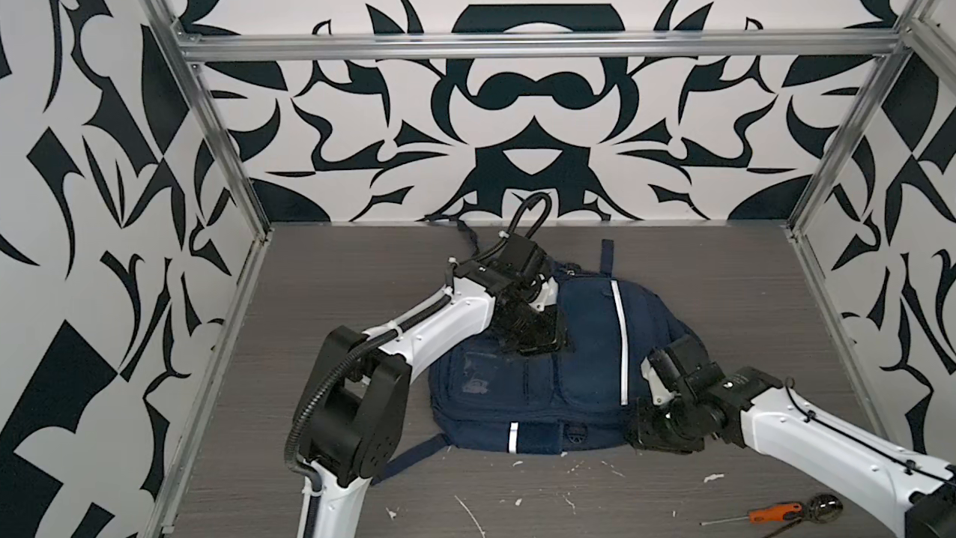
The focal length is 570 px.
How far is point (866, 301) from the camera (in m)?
1.05
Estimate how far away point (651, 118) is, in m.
1.10
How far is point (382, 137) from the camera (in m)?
1.12
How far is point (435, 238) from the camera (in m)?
1.26
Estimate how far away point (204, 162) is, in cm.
108.3
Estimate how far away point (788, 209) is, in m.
1.27
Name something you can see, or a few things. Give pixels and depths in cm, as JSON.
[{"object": "orange handled screwdriver", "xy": [767, 515], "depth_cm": 84.4}]
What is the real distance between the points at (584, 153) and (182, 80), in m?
0.75
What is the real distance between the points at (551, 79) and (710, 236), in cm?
51.5
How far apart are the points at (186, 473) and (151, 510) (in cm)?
7.3
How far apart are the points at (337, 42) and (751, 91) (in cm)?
74.9
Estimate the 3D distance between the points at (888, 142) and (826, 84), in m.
0.15
